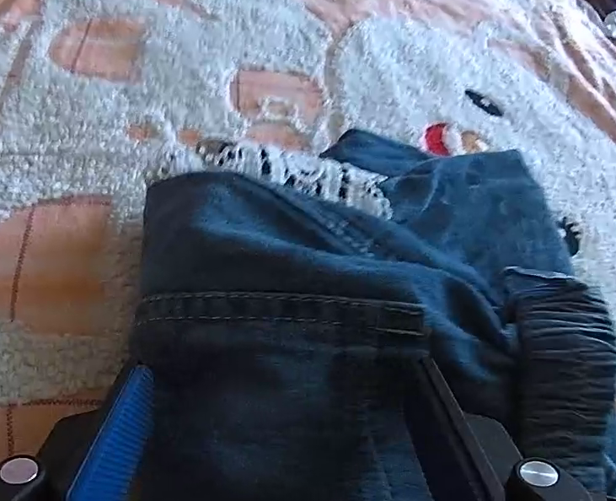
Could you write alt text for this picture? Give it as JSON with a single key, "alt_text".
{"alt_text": "A crumpled dark blue denim garment lies on a fluffy white and peach patterned fabric, with gripper jaws at the bottom edge."}
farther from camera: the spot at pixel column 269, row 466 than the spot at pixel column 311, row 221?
No.
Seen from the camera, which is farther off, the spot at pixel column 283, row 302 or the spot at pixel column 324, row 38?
The spot at pixel column 324, row 38.
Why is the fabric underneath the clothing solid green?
It isn't green; it's white and peach.
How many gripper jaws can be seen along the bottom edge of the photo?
Two
